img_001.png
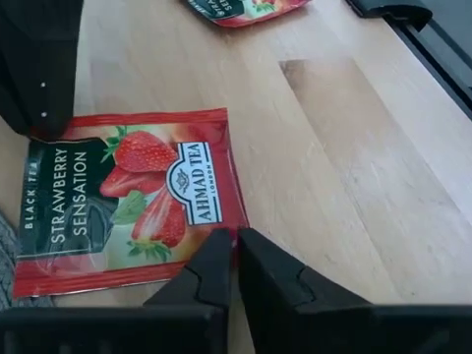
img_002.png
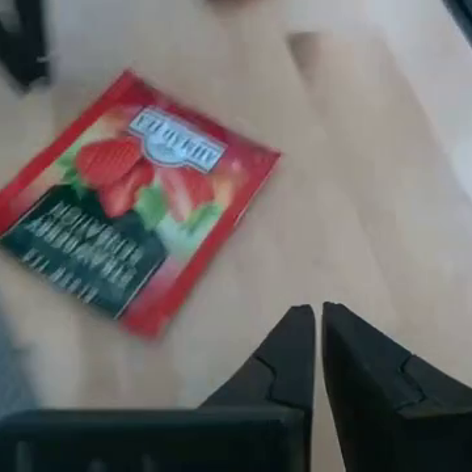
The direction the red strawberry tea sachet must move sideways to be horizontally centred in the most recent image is right.
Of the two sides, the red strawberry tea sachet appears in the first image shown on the left.
